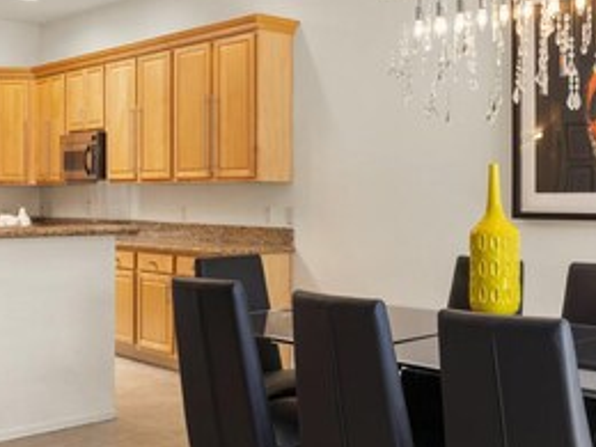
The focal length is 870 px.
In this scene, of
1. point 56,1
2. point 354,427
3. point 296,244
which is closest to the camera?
point 354,427

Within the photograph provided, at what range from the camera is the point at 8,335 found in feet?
15.6

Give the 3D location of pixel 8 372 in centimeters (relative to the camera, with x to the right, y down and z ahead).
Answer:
(-150, 77, 475)

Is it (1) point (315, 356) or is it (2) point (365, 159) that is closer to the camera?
(1) point (315, 356)

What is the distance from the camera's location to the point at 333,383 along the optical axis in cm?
252

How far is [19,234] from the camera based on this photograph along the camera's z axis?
468 centimetres

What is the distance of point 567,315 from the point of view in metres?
3.50

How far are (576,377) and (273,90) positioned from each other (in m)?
4.22

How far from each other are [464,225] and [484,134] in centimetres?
52

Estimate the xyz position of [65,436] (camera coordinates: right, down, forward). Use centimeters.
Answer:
(-120, 111, 475)

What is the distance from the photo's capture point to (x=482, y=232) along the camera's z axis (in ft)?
9.36

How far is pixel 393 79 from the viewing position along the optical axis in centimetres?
518

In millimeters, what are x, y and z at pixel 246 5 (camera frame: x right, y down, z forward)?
(-363, -1574, 6269)

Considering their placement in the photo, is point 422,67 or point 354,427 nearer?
point 354,427

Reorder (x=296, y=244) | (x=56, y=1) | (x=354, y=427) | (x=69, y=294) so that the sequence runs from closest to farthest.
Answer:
(x=354, y=427), (x=69, y=294), (x=296, y=244), (x=56, y=1)

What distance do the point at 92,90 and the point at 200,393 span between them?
16.2ft

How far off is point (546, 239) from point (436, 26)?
5.33 ft

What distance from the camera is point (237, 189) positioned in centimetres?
653

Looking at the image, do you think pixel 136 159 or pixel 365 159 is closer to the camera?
pixel 365 159

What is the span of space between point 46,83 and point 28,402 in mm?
4127

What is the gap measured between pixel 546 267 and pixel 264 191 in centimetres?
243

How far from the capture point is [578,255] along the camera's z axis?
168 inches

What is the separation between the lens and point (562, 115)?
4269 mm
